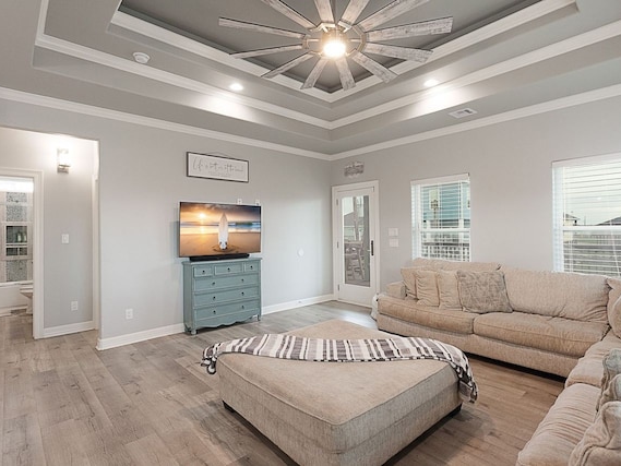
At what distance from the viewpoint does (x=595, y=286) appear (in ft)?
10.0

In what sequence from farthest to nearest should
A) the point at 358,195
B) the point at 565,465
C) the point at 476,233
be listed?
the point at 358,195 → the point at 476,233 → the point at 565,465

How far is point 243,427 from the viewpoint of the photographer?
90.9 inches

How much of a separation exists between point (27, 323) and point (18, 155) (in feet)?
7.85

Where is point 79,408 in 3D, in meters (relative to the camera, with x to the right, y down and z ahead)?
(-1.73, 1.31, 2.63)

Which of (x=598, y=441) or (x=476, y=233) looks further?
(x=476, y=233)

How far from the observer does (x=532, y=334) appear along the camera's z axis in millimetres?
2888

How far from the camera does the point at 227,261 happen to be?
4.63 metres

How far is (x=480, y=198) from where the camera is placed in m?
4.30

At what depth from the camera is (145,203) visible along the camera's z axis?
14.0 ft

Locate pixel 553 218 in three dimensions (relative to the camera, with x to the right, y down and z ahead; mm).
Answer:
(2697, -156, 3709)

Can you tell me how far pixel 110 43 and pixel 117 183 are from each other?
160 cm

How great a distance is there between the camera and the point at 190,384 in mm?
2969

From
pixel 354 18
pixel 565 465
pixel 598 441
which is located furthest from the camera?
pixel 354 18

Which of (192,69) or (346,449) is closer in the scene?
(346,449)

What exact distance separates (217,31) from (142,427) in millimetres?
3263

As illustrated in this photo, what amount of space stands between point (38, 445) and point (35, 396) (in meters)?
0.81

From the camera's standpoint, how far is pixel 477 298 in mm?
3471

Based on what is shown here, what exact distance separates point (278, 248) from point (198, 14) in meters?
3.37

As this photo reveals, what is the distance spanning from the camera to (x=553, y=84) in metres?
3.20

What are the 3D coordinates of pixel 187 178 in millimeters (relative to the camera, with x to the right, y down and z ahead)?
(-1625, -721, 4606)

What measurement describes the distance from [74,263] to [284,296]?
2949mm

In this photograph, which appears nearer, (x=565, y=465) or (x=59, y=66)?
(x=565, y=465)
